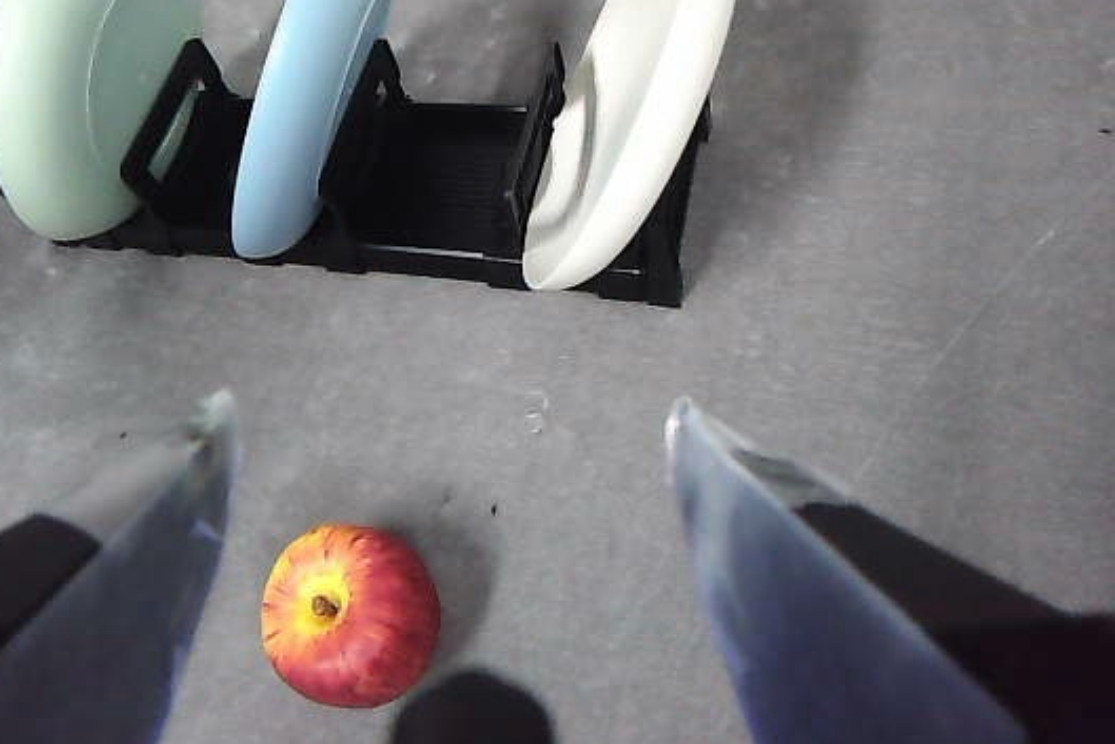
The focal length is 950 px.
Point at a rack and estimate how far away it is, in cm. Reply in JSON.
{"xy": [441, 192], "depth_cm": 54.7}
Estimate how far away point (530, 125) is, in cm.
48.3
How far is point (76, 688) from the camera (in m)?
0.086
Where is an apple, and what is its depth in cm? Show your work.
Location: (350, 614)
Endpoints: (262, 615), (439, 615)
Apparent span = 439 − 262 = 177 px
True span ≈ 7.1 cm
Distance from the camera = focal length × true span / apparent span = 950 × 7.1 / 177 = 38.1 cm
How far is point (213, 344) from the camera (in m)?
0.535
